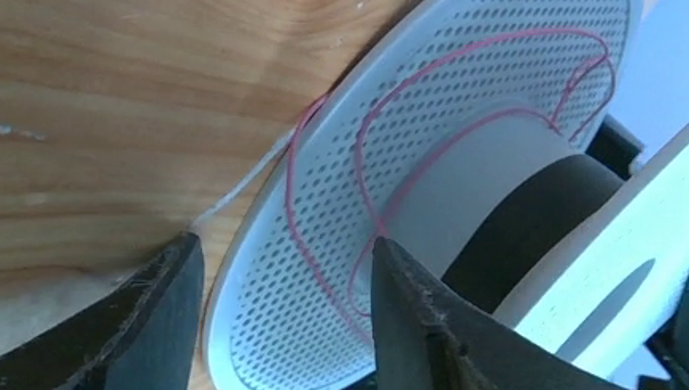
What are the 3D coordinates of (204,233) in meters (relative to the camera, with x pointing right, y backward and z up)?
(-0.031, -0.151, -0.008)

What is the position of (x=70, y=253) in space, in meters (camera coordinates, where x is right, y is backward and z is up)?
(-0.046, -0.112, -0.010)

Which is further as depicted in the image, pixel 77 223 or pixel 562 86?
pixel 562 86

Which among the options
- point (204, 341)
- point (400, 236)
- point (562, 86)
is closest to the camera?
point (204, 341)

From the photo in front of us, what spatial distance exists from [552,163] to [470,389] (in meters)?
0.144

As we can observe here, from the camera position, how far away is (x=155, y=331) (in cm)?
9.8

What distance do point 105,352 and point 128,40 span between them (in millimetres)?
41

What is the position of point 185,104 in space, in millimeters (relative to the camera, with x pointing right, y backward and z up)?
(-27, -112, 15)

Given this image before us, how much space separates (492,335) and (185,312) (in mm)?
57

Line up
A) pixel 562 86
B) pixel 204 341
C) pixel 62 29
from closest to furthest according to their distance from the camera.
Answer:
1. pixel 62 29
2. pixel 204 341
3. pixel 562 86

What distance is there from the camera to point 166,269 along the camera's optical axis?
0.385 feet

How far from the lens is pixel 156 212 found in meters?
0.128

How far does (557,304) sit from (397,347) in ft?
0.173

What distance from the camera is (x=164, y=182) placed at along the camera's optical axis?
0.123 m

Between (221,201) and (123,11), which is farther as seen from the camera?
(221,201)

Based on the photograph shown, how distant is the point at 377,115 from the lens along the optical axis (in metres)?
0.173

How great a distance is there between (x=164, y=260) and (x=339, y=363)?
15.4 cm

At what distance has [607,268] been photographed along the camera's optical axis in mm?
160

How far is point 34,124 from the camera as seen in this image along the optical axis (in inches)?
3.39

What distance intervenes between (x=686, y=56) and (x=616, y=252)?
2.028 ft

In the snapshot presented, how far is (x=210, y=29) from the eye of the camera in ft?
0.345

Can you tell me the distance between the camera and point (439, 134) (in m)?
0.206

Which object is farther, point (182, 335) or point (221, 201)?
point (221, 201)
